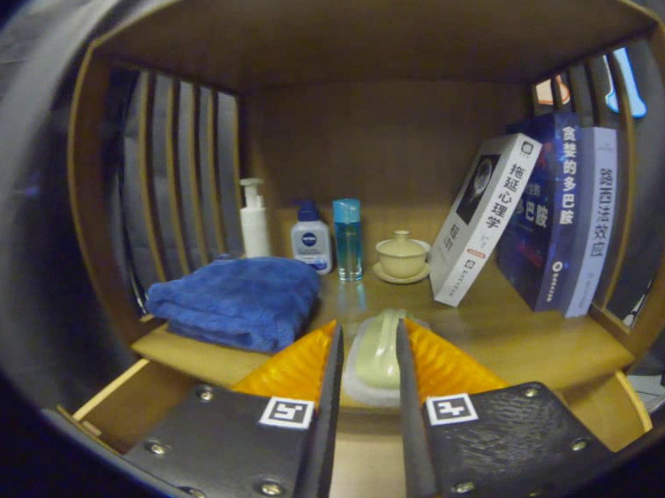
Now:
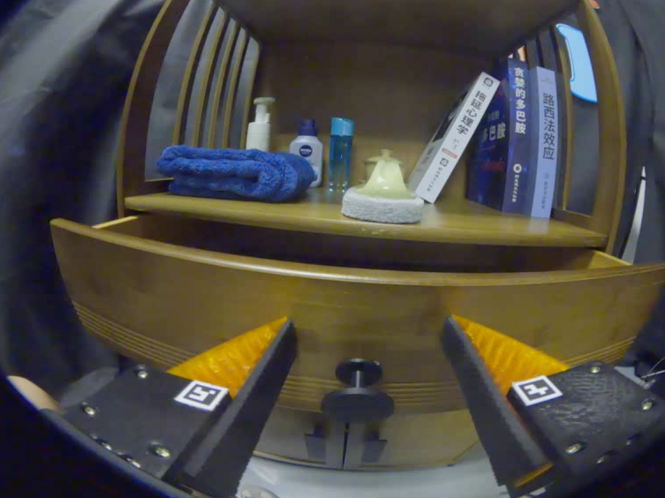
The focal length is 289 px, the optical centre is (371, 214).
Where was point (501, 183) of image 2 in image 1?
[537, 280]
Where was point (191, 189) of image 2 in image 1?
[188, 334]
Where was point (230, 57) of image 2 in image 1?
[197, 131]
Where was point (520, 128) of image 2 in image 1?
[566, 217]
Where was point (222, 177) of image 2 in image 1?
[213, 332]
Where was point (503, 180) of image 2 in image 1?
[540, 278]
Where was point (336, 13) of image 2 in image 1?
[314, 55]
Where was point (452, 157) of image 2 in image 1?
[480, 257]
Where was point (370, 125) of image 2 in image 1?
[380, 190]
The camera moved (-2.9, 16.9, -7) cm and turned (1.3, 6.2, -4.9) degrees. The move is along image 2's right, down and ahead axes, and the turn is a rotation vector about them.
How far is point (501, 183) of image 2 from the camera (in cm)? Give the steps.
Match in image 1: (537, 280)
Lens distortion: too large to triangulate
Depth by eye ≈ 39.5 cm
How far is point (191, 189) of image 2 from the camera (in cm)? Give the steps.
Match in image 1: (188, 334)
Lens distortion: too large to triangulate
Depth by eye ≈ 28.8 cm
